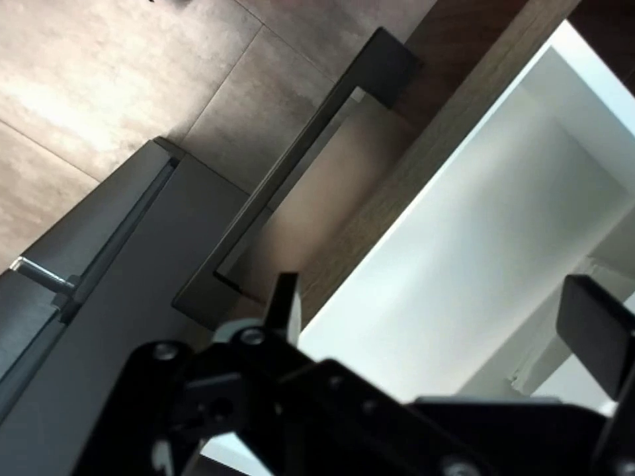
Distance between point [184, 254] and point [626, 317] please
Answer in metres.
0.569
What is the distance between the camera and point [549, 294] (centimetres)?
40.1
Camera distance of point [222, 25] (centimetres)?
94.3
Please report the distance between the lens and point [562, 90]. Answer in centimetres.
28.3
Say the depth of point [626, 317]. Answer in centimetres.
12.5
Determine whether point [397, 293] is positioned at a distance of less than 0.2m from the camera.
no
